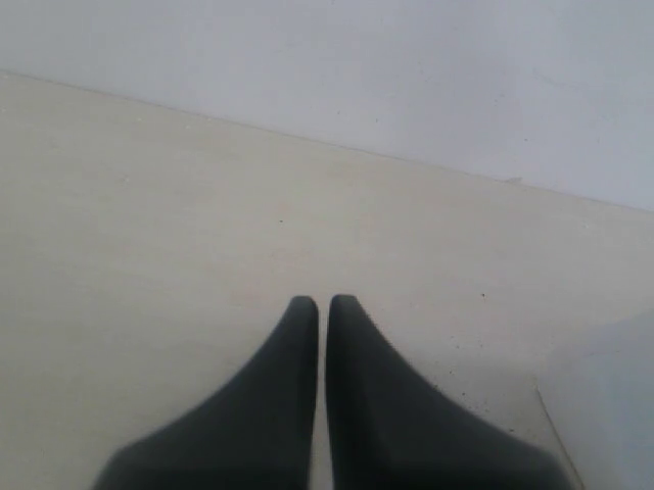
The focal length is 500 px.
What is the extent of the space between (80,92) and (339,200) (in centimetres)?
33.8

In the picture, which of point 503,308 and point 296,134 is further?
point 296,134

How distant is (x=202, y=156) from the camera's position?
54.1 centimetres

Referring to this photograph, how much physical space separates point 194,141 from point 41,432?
364 millimetres

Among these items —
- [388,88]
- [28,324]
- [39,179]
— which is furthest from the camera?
[388,88]

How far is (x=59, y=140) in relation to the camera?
0.501m

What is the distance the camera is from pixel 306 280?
410mm

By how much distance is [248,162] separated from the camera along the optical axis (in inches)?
21.85

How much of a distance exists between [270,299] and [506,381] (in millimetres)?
183

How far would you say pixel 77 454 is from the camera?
0.842ft

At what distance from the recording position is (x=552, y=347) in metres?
0.415

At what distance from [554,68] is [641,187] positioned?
0.870 feet

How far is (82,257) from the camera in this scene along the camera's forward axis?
14.72 inches

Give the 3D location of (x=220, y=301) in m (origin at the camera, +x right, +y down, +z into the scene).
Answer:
(-0.077, 0.058, 0.368)

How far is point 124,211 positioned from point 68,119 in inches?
7.09

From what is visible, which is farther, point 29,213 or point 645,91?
point 645,91

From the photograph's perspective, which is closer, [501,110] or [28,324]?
[28,324]

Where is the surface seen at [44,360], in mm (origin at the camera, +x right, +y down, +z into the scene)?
(-164, 81, 297)

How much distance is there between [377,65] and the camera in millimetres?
589

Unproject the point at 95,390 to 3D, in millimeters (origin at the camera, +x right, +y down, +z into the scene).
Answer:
(-130, 96, 288)

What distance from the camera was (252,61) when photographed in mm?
586

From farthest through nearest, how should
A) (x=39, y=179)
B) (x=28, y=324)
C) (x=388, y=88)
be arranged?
(x=388, y=88) > (x=39, y=179) > (x=28, y=324)

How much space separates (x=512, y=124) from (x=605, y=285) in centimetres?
23.1
